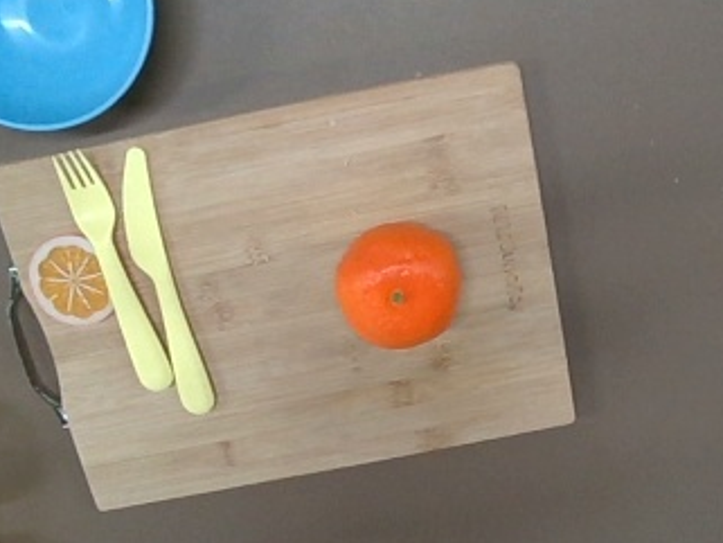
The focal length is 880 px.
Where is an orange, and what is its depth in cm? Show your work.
Pixel: (397, 278)
Endpoints: (398, 221), (398, 348)
Apparent span = 348 − 221 = 127 px
Physical span ≈ 7.3 cm
Distance = focal length × physical span ÷ apparent span = 880 × 7.3 ÷ 127 = 50.6 cm
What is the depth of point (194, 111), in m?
0.53
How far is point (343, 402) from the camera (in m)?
0.57
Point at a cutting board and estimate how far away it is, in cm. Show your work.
Pixel: (266, 197)
Endpoints: (45, 336), (546, 243)
Apparent span = √((546 − 45)² + (336 − 243)²) = 510 px
Physical span ≈ 32.2 cm
Distance = focal length × physical span ÷ apparent span = 880 × 32.2 ÷ 510 = 55.6 cm
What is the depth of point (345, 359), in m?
0.56
